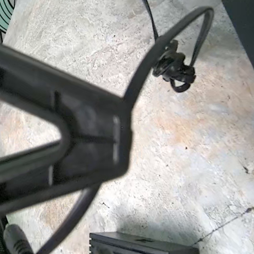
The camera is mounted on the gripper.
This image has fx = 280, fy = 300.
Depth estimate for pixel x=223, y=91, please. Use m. 0.197 m
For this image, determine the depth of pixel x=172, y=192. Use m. 0.208 m
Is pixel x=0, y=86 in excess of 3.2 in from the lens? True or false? false
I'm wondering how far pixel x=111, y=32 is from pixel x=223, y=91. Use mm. 124 mm
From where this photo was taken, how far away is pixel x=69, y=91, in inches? 2.3 in
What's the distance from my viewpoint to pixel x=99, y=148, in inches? 2.4 in
